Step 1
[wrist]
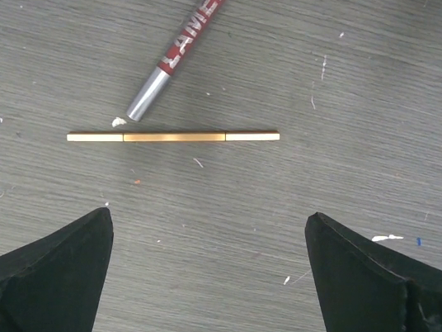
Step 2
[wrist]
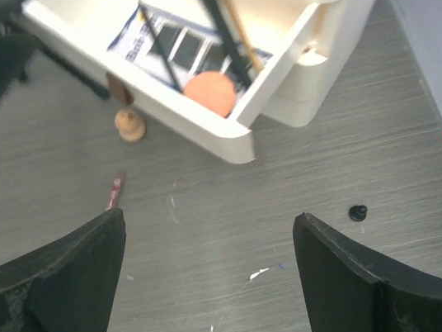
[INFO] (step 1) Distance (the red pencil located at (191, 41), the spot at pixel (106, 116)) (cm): 8.0
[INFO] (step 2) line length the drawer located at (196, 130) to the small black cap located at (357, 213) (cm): 25.5
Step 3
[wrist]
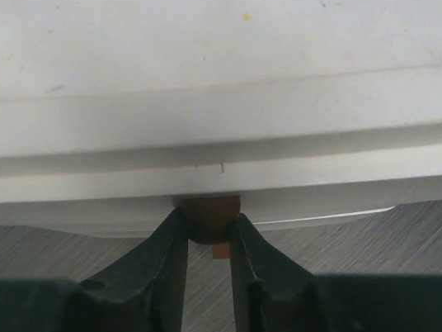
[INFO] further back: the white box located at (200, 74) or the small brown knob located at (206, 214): small brown knob
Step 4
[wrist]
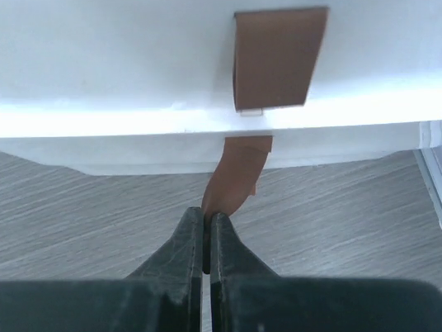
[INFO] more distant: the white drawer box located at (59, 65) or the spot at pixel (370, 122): spot at pixel (370, 122)
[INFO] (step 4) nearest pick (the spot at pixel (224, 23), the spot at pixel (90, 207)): spot at pixel (224, 23)
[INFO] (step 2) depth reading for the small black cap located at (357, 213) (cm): 44.8
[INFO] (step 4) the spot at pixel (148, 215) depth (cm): 28.2
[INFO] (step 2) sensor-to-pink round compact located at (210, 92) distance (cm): 34.5
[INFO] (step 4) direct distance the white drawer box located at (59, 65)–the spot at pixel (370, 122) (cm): 10.2
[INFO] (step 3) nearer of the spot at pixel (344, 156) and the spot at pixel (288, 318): spot at pixel (288, 318)
